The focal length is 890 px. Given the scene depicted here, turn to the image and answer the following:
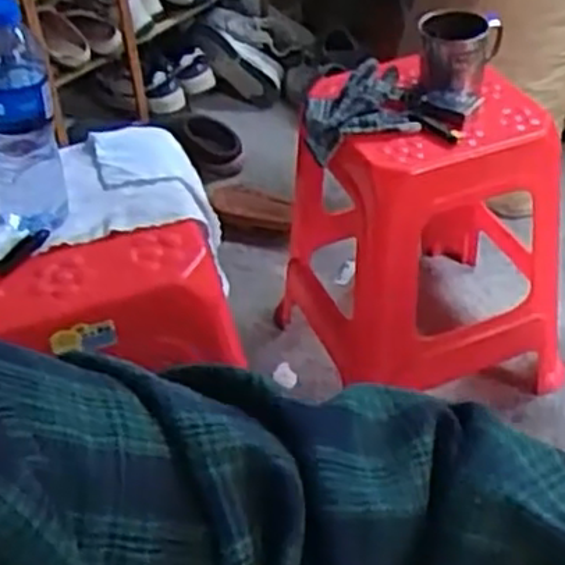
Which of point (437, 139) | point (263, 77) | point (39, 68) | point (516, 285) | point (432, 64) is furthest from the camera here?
point (263, 77)

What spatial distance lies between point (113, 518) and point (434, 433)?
11.1cm

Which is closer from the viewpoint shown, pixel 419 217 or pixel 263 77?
pixel 419 217

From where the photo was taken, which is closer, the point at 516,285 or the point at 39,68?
the point at 39,68

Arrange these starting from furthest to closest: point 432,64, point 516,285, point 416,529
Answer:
1. point 516,285
2. point 432,64
3. point 416,529

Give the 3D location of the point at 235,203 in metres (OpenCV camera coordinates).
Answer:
(-0.099, -0.167, 1.892)

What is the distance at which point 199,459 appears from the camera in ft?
0.905

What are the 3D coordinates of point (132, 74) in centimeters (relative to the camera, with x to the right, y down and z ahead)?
(-37.0, -51.4, 219.2)

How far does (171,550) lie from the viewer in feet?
0.877

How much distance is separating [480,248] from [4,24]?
46.48 inches

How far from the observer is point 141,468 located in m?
0.272

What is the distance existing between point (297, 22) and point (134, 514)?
2296 millimetres

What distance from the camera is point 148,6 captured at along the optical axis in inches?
84.21

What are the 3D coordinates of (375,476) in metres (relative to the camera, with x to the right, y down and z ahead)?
(0.030, 0.062, 0.292)

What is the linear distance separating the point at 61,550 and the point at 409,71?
121.5cm

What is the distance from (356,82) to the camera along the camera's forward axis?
1268mm

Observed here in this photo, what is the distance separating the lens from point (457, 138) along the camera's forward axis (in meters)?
1.192

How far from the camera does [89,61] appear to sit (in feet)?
6.574

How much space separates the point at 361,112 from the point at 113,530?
3.369 feet

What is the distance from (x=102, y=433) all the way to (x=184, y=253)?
24.34 inches

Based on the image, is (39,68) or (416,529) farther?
(39,68)

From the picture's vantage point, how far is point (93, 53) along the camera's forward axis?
2.008 m

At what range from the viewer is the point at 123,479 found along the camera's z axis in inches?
10.56
